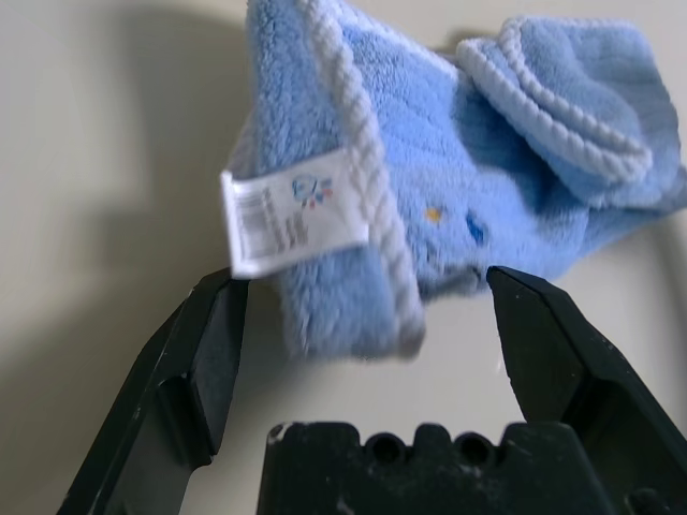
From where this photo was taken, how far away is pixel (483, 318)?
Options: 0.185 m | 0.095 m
0.185 m

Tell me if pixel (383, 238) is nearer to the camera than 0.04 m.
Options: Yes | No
No

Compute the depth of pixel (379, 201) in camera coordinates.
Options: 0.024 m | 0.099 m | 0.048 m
0.099 m

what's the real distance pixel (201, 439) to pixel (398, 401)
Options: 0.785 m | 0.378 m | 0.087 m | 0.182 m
0.087 m

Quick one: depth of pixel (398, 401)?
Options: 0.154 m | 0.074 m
0.154 m

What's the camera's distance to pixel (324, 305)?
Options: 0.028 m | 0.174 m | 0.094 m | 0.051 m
0.094 m

